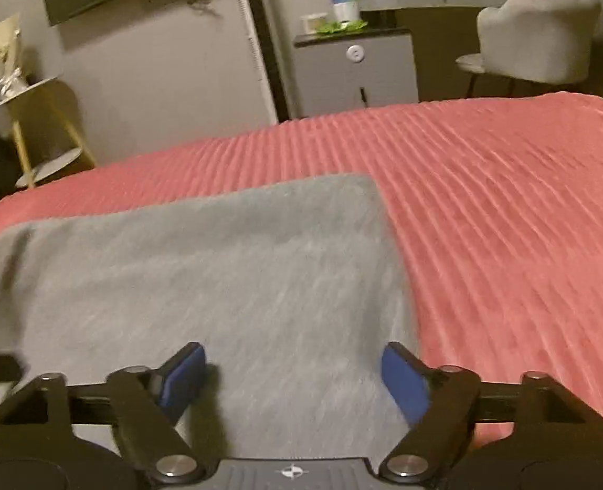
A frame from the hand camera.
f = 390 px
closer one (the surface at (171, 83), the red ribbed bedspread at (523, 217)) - The red ribbed bedspread at (523, 217).
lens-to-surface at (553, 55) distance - 3.1 ft.
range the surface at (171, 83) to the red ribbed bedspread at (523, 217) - 5.9 ft.
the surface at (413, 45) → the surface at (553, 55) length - 1.6 ft.
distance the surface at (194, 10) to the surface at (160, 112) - 1.7 ft.
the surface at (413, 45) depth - 4.0 ft.
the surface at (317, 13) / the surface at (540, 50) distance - 2.9 ft.
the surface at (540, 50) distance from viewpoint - 3.1 ft.
